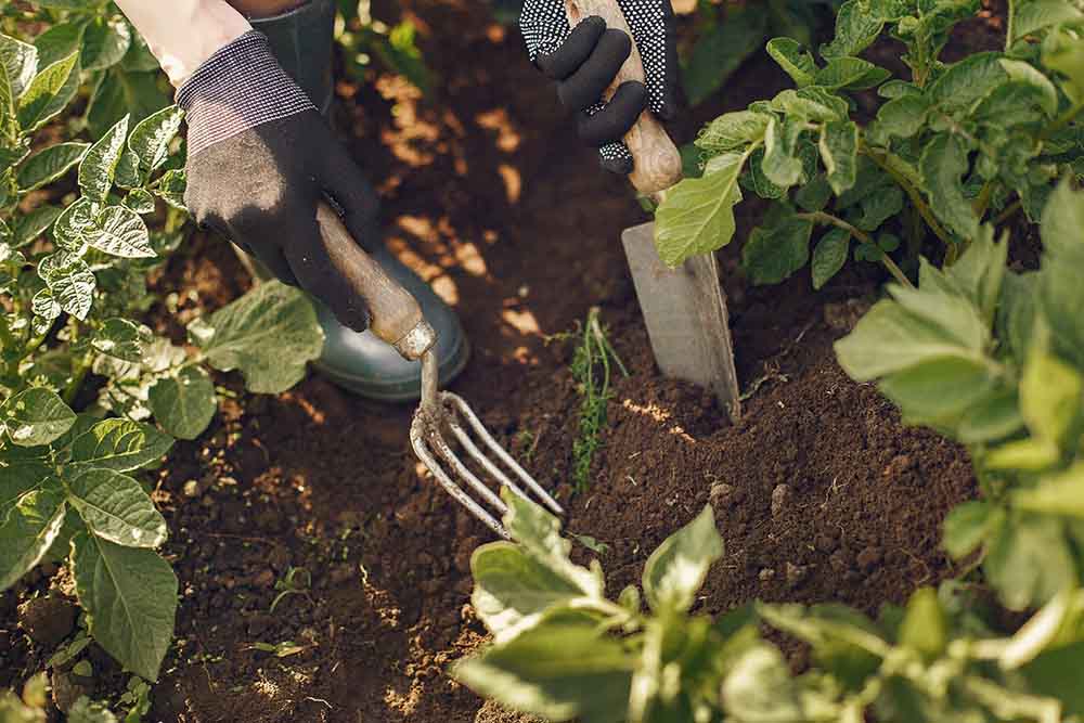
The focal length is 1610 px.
1. Does the glove cuff at pixel (237, 92) measure wider than 4.8 centimeters across? Write 1 for yes and 0 for no.
1
2. Determine whether the black gardening glove at pixel (273, 171) is narrower than 4 centimeters. Write 1 for yes and 0 for no.
0
3. Along whichever side is longest, how long is the small seedling at pixel (591, 394)? Answer in centimeters. A rough figure will do. Digits only.
13
